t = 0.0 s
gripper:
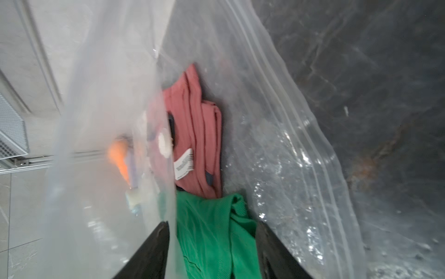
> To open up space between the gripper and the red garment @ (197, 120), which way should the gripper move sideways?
right
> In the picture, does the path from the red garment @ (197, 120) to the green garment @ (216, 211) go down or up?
down
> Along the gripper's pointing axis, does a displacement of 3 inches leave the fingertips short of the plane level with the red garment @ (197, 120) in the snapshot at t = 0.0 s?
Yes.
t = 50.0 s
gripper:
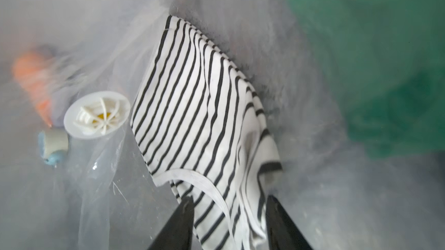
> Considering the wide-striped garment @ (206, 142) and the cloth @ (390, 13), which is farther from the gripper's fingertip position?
cloth
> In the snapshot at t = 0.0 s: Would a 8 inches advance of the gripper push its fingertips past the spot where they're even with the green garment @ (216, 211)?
Yes.
